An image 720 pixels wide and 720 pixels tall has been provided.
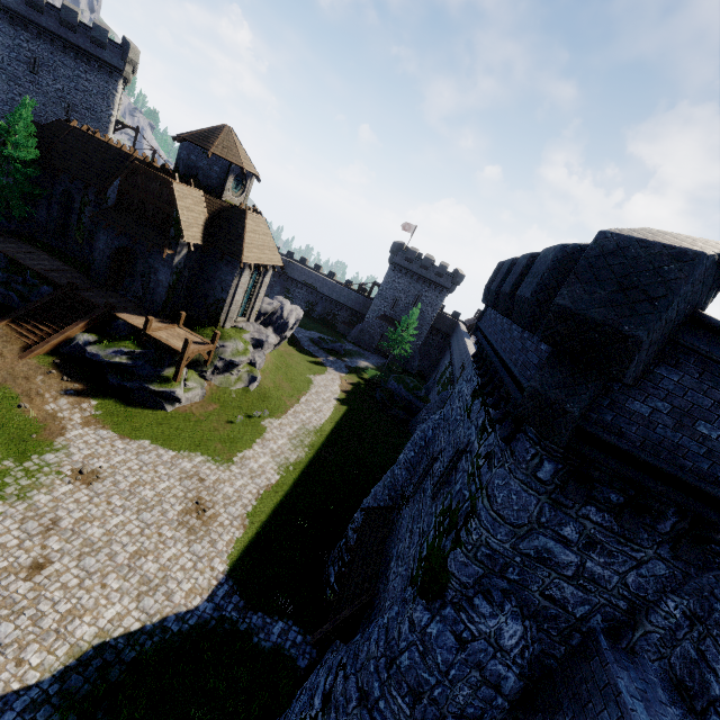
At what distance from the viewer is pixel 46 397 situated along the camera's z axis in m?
19.4

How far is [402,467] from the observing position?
637 inches

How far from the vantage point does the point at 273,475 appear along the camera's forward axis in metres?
22.5

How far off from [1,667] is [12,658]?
273 mm

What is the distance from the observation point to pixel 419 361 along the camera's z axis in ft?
200

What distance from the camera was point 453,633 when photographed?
6.99m

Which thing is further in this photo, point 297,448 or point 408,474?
point 297,448

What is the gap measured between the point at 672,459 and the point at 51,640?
56.8 feet

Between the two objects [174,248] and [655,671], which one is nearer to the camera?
[655,671]

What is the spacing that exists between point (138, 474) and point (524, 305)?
19.4 meters

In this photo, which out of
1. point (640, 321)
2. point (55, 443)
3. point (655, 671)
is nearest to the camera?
point (640, 321)

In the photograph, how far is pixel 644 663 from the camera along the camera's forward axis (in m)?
6.45

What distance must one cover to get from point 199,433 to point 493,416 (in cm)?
1992

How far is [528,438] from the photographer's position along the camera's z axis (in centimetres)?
665

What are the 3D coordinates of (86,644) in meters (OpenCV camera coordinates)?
(-8.94, 9.27, 11.75)

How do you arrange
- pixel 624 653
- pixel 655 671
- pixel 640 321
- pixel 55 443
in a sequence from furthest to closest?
pixel 55 443 → pixel 655 671 → pixel 624 653 → pixel 640 321

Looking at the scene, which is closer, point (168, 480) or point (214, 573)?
point (214, 573)

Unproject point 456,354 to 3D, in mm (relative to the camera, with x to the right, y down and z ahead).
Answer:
(10996, -579, 41156)

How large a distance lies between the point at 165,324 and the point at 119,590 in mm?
16841

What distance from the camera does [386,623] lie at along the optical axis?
28.3ft

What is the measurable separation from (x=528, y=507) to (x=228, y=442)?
20.5 meters

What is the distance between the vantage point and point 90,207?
28297 millimetres

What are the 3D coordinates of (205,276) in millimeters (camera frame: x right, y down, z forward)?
(-11857, -6424, 27594)
